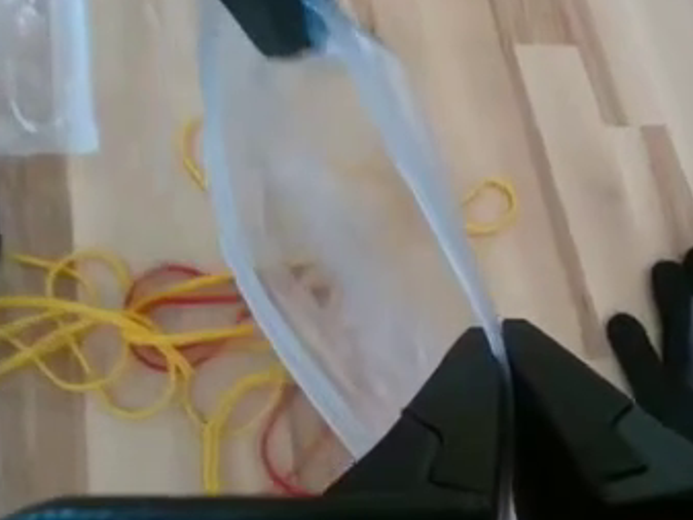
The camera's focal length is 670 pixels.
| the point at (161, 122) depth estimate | 28.8 cm |
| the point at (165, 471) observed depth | 24.4 cm |
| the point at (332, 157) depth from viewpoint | 30.0 cm |
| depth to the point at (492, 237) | 30.9 cm |
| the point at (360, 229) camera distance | 29.3 cm |
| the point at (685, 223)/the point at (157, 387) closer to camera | The point at (157, 387) |
